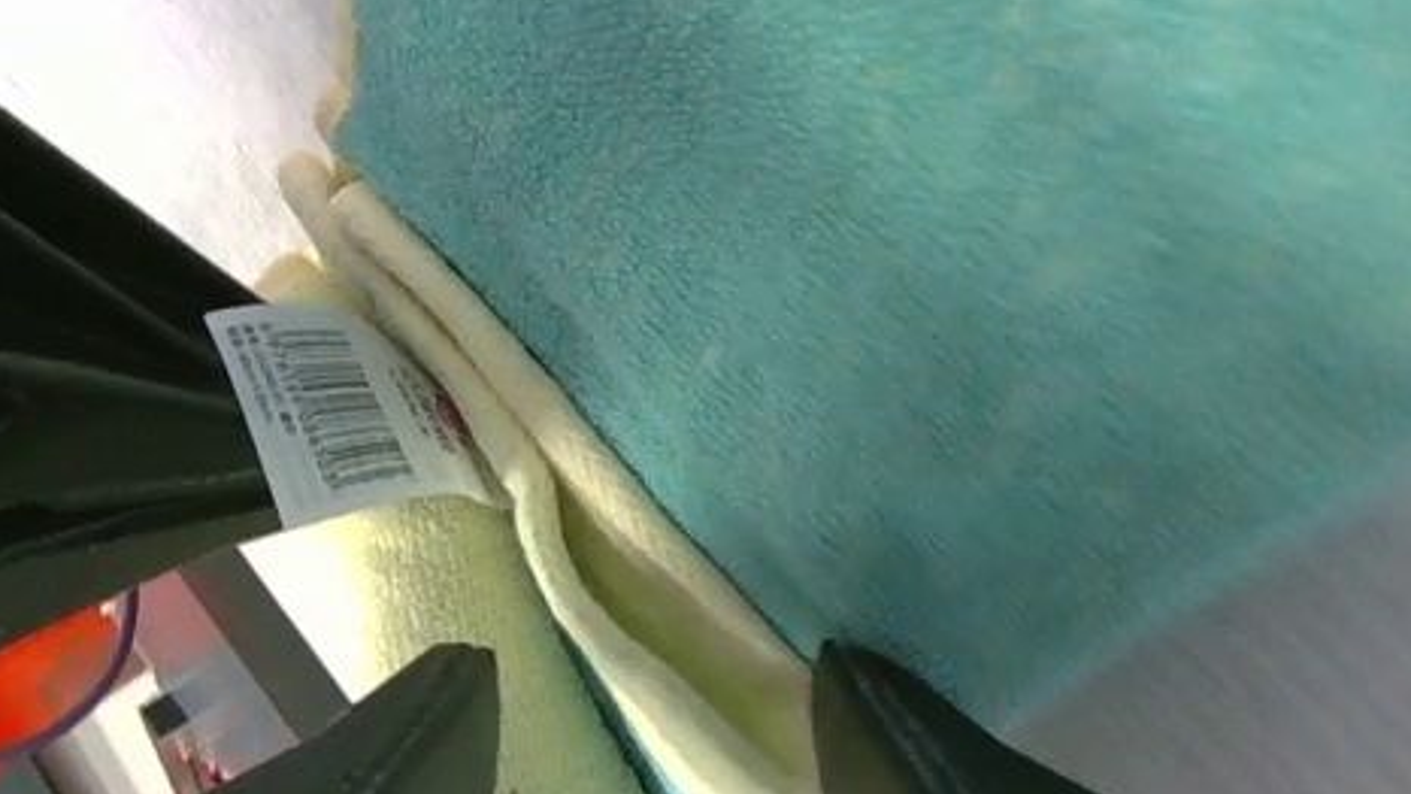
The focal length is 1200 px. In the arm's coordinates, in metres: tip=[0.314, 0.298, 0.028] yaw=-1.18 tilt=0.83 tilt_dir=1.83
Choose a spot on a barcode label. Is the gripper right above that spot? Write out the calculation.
Barcode label: at (340, 404)
Where the gripper would land: (707, 604)
Offset right in the image ≈ -0.047 m
Offset up in the image ≈ 0.018 m
Image right, in the arm's axes = (cos(yaw), sin(yaw)) = (cos(-1.18), sin(-1.18)) = (0.381, -0.925)
Image up, in the arm's axes = (-sin(yaw), cos(yaw)) = (0.925, 0.381)
Move = offset right × image right + offset up × image up = -0.047 × (0.381, -0.925) + 0.018 × (0.925, 0.381) = (-0.001, 0.050) m
Goal = tip + move = (0.314, 0.298) + (-0.001, 0.050) = (0.313, 0.348) m
Distance to move = √((-0.001)² + 0.050²) = 0.050 m
Lined up (within 0.02 m)? 0.050 ≥ 0.02, so no
